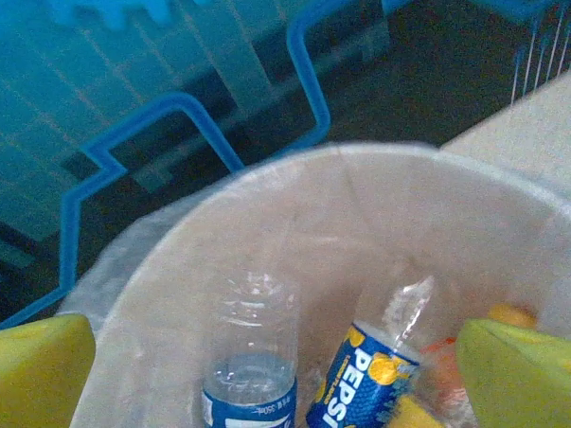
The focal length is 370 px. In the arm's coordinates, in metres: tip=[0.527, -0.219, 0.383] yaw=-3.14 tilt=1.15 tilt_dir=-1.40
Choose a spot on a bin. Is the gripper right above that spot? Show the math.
Bin: pixel (326, 217)
Going straight down, the gripper lands at: (378, 421)
Offset right in the picture ≈ -0.006 m
Offset up in the picture ≈ 0.110 m
Picture right, in the arm's axes = (cos(yaw), sin(yaw)) = (cos(-3.14), sin(-3.14)) = (-1.000, -0.002)
Picture up, in the arm's axes = (-sin(yaw), cos(yaw)) = (0.002, -1.000)
Move = offset right × picture right + offset up × picture up = -0.006 × (-1.000, -0.002) + 0.110 × (0.002, -1.000) = (0.006, -0.110) m
Goal = tip + move = (0.527, -0.219) + (0.006, -0.110) = (0.533, -0.329) m
Length of the move = √(0.006² + (-0.110)²) = 0.110 m
Lined up (within 0.02 m)? 0.110 ≥ 0.02, so no
